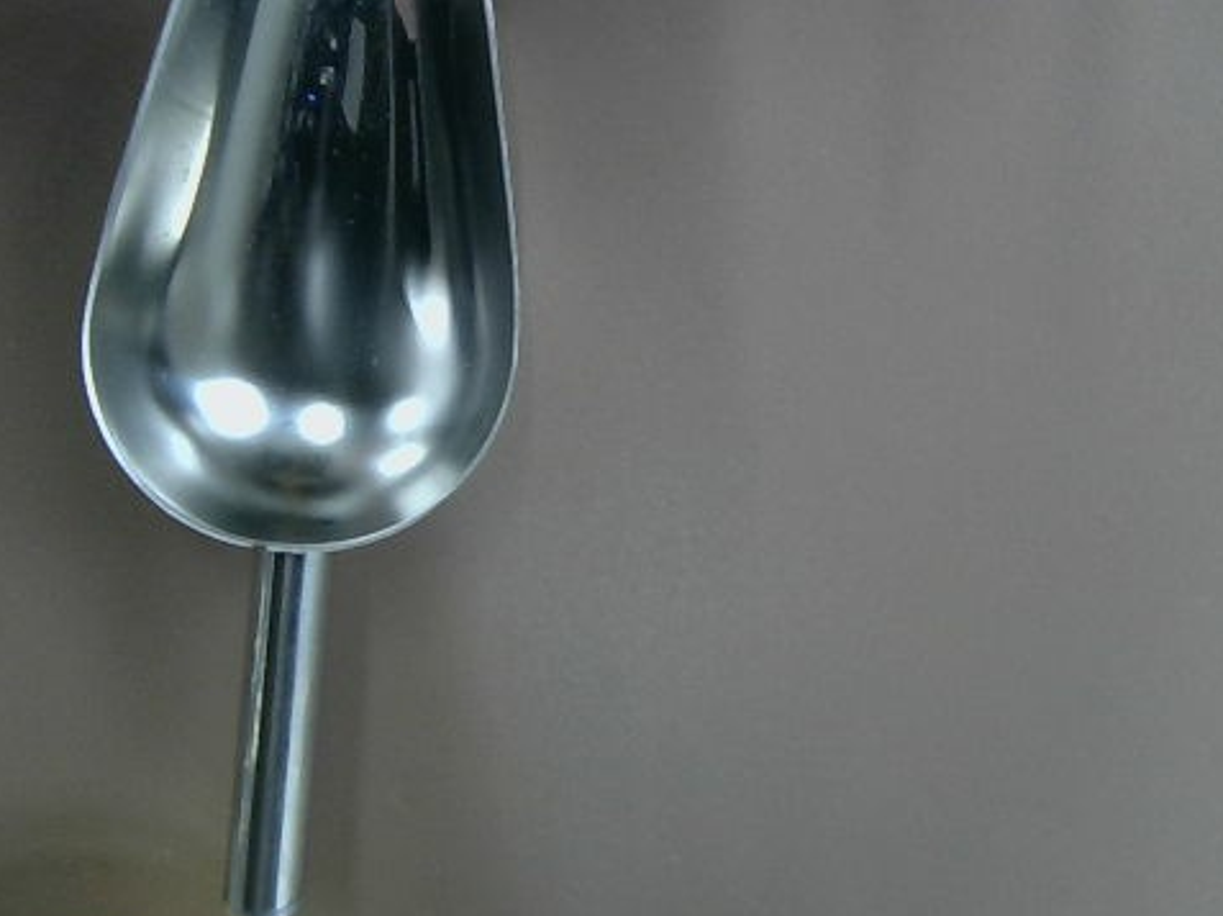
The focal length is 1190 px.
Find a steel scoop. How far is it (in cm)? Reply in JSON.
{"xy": [303, 301], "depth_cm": 28.1}
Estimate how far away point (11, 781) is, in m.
0.335
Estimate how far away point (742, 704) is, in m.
0.351
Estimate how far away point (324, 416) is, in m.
0.283
